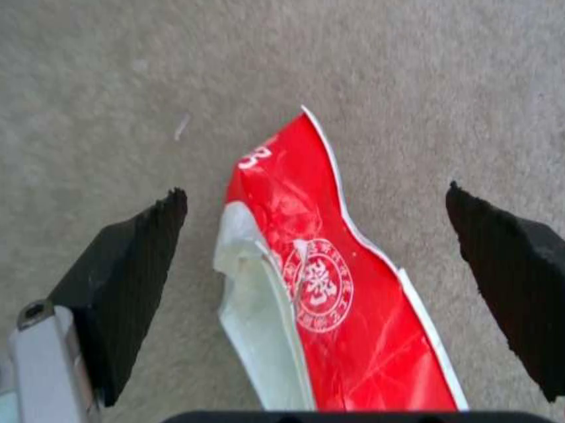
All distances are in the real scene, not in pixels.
est. distance the spot at pixel 65,247 to the spot at pixel 505,92: 31.2 centimetres
closer: the spot at pixel 400,74 or the spot at pixel 470,382: the spot at pixel 470,382
closer one (the spot at pixel 135,398, the spot at pixel 505,92): the spot at pixel 135,398
the spot at pixel 28,28–the spot at pixel 400,74 distance: 24.6 centimetres
line length the spot at pixel 465,26 to the spot at pixel 470,382: 19.9 centimetres
